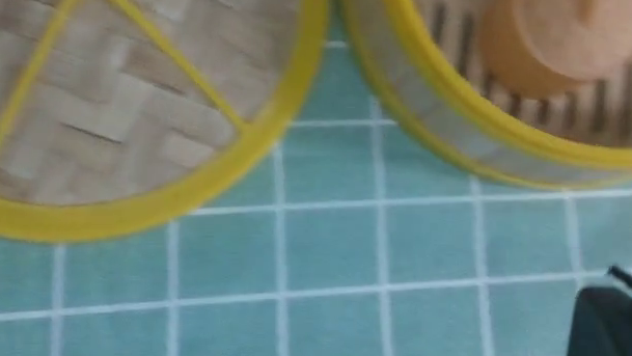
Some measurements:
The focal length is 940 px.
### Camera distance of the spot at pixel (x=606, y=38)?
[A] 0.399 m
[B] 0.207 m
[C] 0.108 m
A

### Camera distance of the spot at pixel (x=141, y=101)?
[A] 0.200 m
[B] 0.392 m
B

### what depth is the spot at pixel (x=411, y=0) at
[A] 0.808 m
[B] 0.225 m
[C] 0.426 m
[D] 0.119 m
C

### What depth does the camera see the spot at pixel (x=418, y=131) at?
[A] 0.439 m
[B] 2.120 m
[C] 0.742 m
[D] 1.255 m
A

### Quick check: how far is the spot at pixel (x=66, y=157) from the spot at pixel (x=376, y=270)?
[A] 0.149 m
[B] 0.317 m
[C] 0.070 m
A

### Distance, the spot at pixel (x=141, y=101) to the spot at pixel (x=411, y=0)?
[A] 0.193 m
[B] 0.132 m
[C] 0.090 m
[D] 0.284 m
B

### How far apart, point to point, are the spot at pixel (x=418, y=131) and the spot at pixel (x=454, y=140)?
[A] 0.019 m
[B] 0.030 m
A

